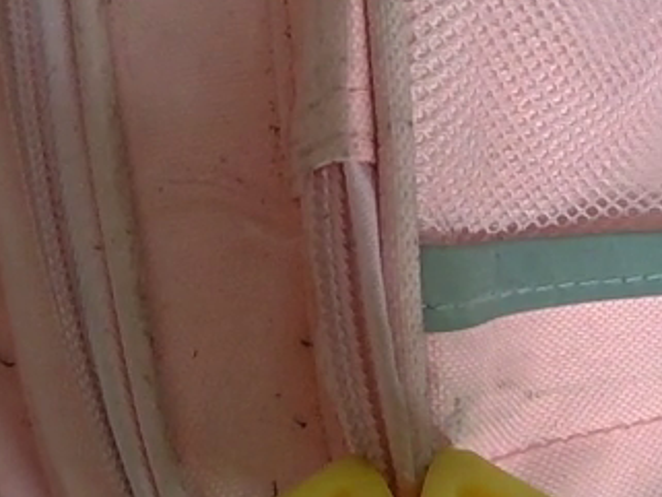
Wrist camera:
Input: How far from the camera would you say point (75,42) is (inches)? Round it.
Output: About 4 inches from the camera.
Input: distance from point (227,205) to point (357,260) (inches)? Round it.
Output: I'd say 1 inch.
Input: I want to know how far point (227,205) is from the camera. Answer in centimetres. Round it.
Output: It's 11 centimetres away.
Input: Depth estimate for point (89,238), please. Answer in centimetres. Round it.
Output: The camera is 11 centimetres from point (89,238).
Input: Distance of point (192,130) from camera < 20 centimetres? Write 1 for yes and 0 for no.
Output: 1
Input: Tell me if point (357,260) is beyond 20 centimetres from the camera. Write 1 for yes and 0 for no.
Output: 0
